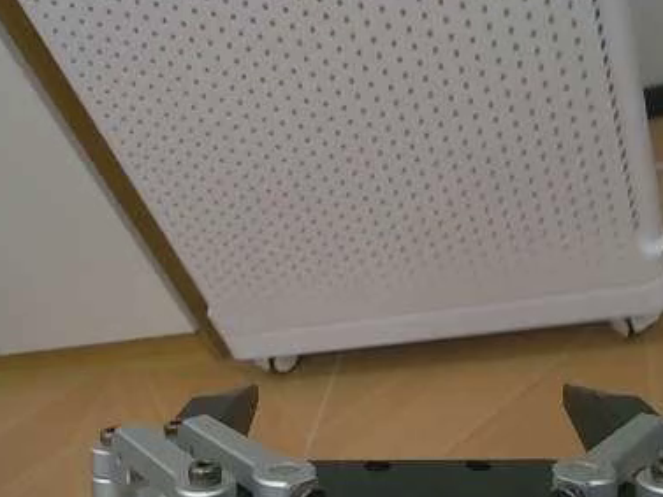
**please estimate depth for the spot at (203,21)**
25.6 inches

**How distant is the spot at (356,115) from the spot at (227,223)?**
8.6 inches

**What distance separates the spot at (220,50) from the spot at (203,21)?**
1.2 inches

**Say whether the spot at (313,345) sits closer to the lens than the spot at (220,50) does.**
no

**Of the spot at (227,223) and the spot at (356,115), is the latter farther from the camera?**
no

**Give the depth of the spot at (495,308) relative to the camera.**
30.4 inches

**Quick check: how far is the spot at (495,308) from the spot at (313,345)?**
9.5 inches

